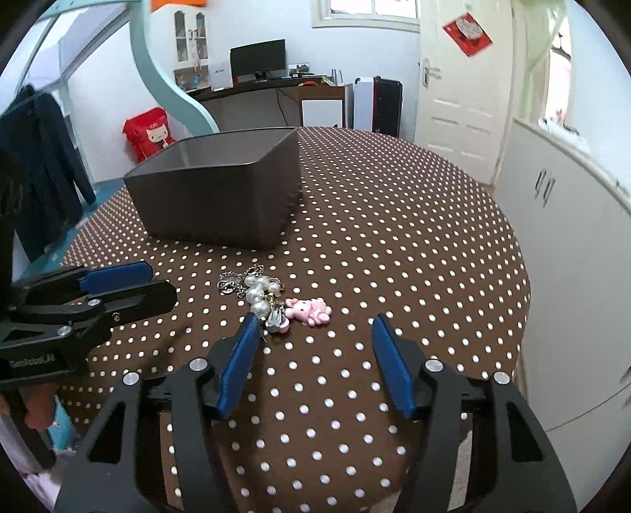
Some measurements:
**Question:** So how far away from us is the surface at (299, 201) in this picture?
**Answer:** Somewhere near 23.3 cm.

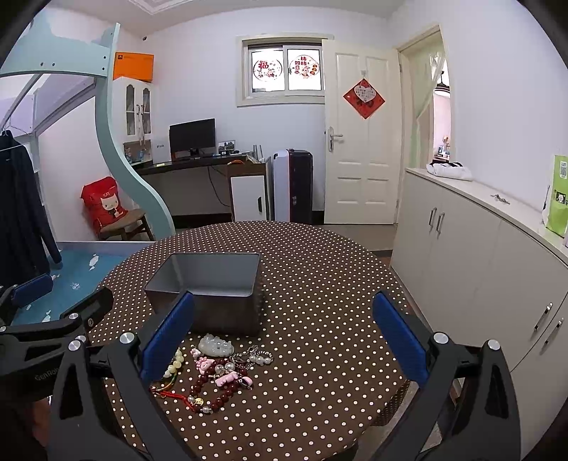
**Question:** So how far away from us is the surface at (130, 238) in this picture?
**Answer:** Somewhere near 151.8 cm.

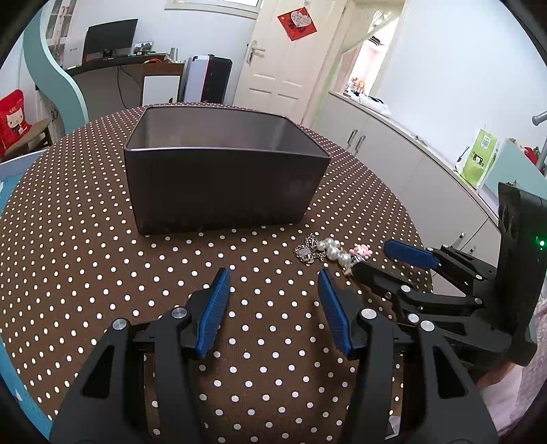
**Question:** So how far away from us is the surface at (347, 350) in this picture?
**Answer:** Somewhere near 6.2 cm.

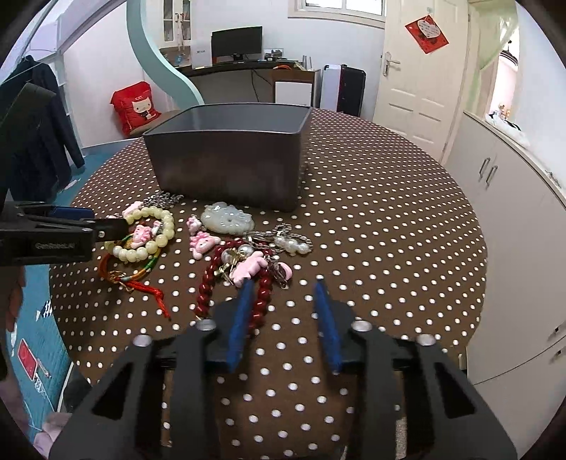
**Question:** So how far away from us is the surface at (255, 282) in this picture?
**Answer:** Somewhere near 13.5 cm.

